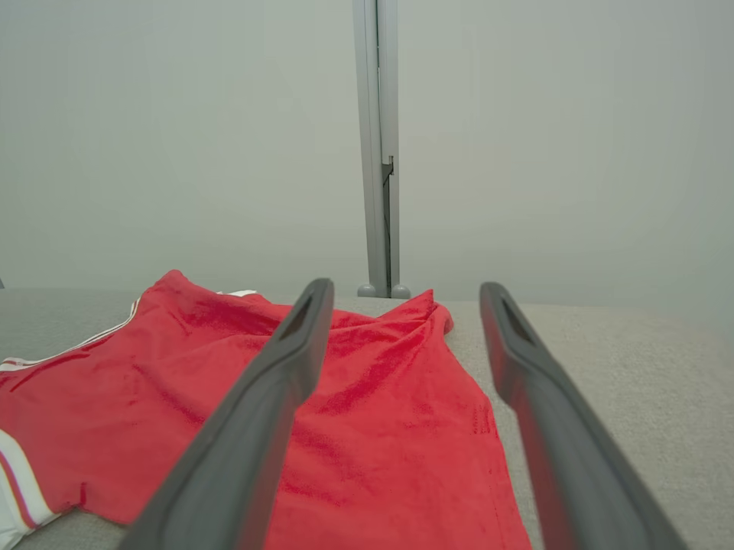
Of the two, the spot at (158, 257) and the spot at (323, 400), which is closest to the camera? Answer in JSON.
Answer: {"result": "spot at (323, 400)"}
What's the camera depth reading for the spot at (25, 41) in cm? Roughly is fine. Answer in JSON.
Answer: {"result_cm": 72}
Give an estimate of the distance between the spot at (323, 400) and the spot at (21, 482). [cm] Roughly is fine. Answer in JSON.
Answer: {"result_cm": 19}
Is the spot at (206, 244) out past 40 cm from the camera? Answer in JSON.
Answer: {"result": true}
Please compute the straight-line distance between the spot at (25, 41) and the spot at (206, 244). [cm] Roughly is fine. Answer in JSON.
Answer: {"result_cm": 49}
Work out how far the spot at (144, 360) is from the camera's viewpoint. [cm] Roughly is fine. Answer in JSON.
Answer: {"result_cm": 35}
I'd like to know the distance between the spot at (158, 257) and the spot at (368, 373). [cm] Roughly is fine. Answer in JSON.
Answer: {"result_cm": 72}
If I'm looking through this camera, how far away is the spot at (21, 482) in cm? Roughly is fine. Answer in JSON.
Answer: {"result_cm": 24}
